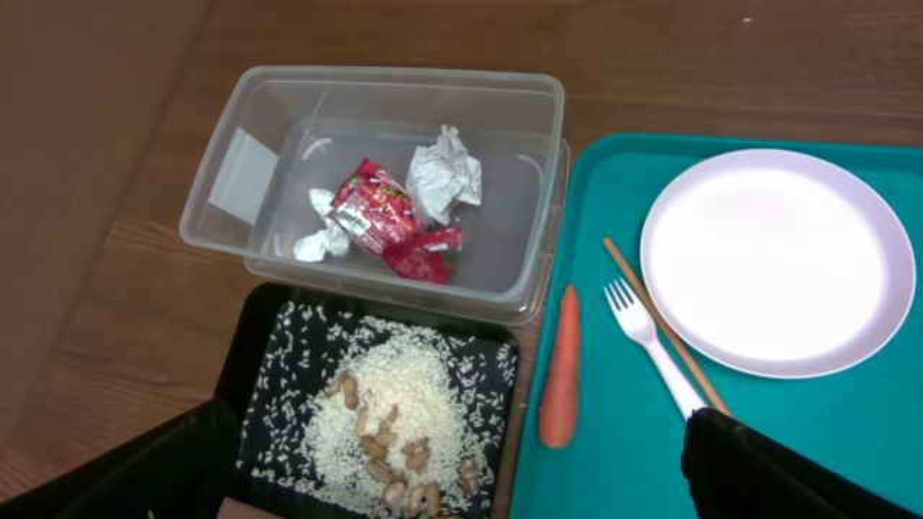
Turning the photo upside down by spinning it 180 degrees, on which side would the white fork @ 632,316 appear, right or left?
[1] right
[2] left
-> 2
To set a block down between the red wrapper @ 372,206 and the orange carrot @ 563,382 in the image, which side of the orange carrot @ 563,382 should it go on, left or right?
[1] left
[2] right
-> 1
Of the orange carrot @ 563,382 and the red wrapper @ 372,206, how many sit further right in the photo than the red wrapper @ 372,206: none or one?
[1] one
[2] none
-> 1
